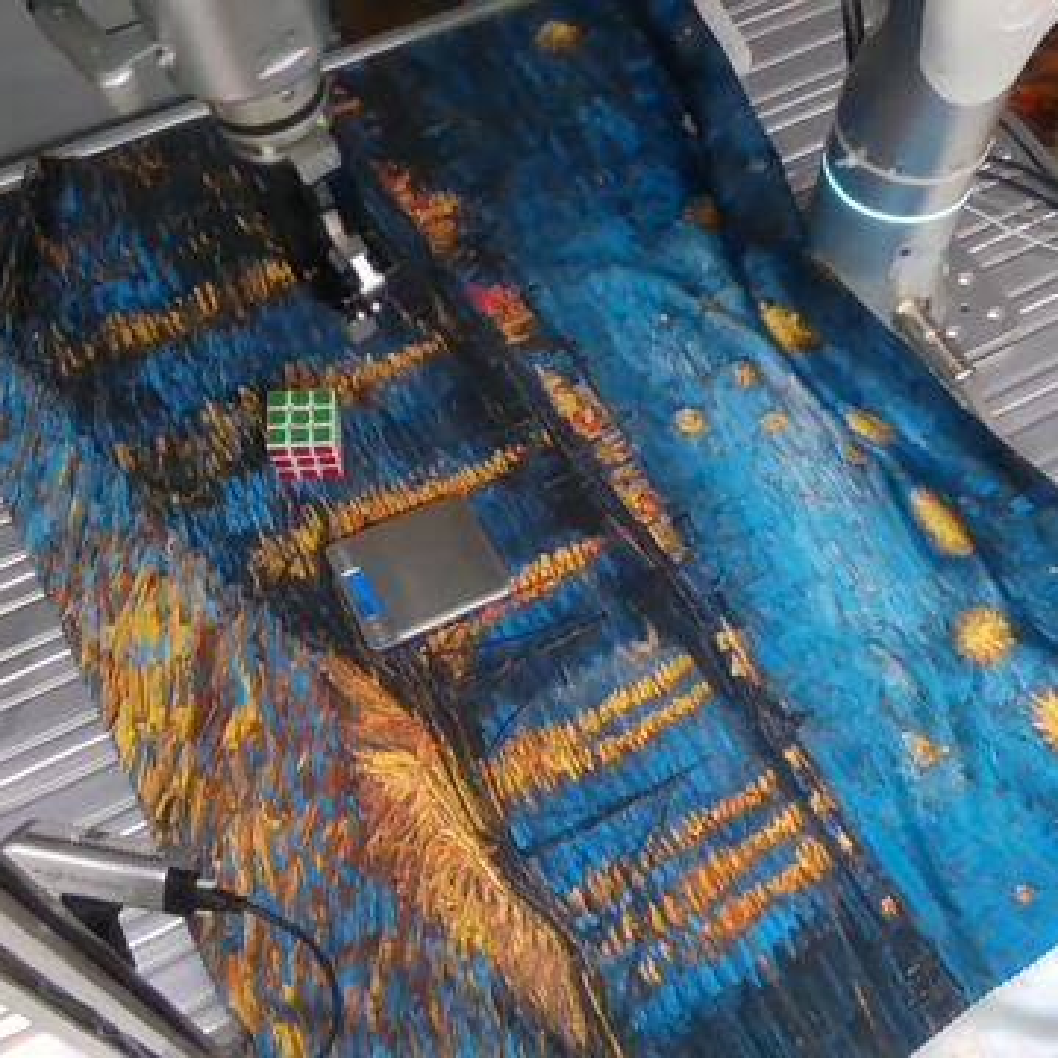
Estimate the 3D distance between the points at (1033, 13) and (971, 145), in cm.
12.6
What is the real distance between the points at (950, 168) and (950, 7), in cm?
17.1
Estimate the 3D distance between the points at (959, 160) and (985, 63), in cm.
10.1
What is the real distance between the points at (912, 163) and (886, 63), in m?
0.08
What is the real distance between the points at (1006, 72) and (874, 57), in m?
0.09
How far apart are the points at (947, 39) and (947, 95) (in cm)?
6.1
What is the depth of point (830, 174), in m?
1.10
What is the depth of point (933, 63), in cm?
94.3
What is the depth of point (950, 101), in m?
0.97
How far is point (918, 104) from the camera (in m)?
0.98
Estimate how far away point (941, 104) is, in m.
0.98
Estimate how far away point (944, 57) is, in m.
0.93
